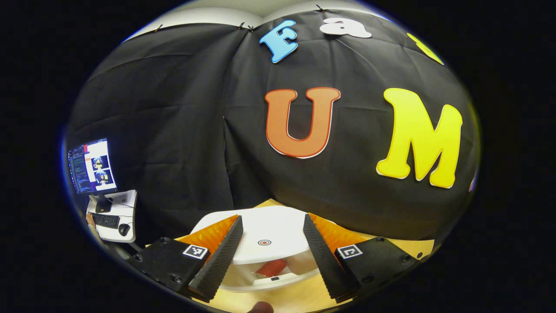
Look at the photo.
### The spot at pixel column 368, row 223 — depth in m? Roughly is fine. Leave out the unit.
0.38

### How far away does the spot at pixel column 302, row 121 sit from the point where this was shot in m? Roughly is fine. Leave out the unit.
0.47

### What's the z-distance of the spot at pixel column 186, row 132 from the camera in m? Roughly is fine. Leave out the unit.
0.59

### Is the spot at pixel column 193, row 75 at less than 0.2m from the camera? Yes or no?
no

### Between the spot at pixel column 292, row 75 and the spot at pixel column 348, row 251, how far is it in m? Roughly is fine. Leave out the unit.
0.59

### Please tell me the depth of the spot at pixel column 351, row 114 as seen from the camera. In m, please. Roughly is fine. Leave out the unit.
0.36

